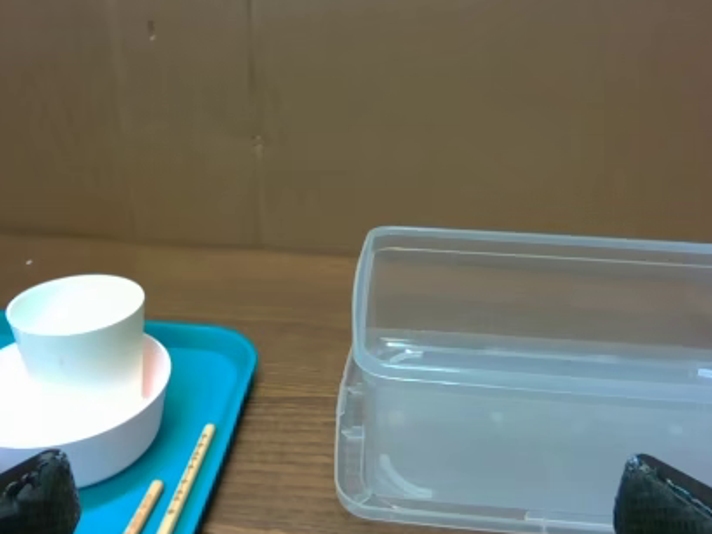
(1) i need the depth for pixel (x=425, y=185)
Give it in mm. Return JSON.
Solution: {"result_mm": 599}
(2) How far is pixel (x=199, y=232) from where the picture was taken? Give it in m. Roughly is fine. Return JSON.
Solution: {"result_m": 0.65}
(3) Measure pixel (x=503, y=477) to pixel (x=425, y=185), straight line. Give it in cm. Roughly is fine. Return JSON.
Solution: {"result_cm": 36}
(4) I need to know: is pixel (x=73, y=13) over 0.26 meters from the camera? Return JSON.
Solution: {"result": true}
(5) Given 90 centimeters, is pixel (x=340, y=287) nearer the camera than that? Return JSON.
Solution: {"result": true}
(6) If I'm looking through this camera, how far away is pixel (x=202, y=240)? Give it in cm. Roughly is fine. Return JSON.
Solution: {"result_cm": 65}
